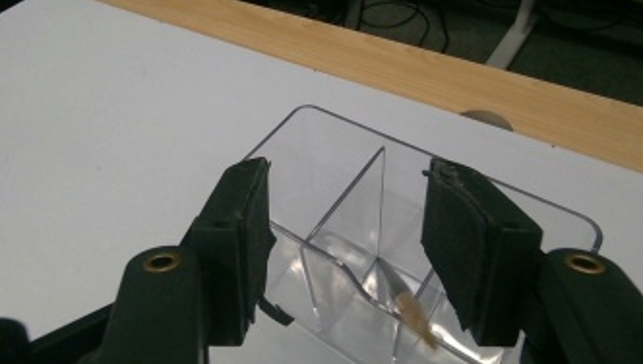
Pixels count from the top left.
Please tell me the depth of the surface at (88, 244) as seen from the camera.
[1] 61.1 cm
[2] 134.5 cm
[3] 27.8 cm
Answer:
3
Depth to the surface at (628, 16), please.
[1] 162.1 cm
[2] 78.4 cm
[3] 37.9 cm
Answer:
1
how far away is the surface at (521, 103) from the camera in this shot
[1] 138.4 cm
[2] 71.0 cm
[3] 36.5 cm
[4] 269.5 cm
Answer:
3
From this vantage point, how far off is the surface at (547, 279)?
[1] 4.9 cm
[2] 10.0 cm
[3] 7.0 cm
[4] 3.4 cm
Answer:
3
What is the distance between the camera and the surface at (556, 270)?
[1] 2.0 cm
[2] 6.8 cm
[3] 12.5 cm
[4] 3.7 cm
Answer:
2
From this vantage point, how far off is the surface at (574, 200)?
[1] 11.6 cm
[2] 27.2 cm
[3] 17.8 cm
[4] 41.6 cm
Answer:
2
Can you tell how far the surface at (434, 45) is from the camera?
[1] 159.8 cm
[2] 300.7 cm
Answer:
1
